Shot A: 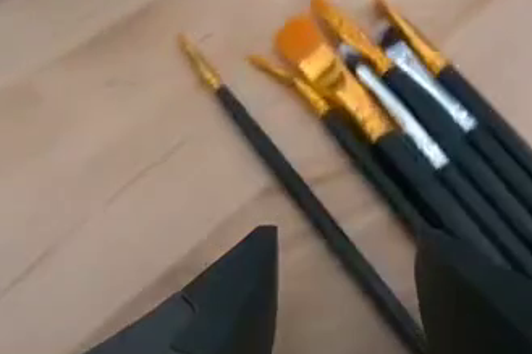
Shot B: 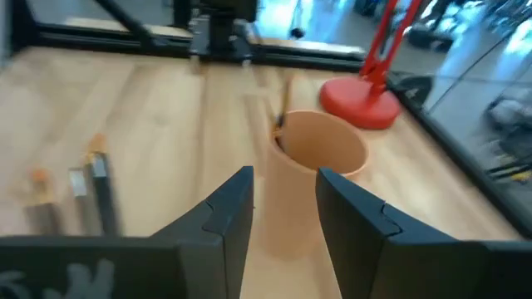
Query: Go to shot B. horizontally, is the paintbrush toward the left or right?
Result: left
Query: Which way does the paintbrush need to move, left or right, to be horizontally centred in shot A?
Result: left
